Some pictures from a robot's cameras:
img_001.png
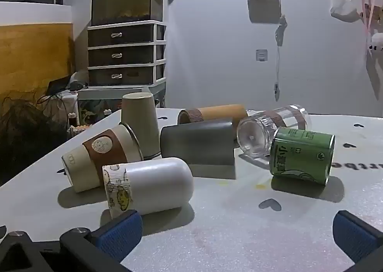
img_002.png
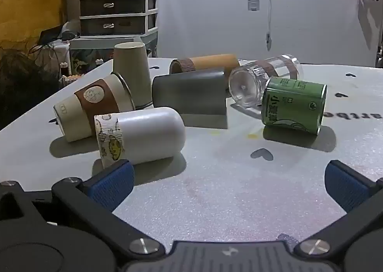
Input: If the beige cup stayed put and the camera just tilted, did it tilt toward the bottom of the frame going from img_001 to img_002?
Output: yes
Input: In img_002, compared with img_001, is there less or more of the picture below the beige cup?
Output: more
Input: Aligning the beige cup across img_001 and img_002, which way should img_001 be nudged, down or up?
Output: up
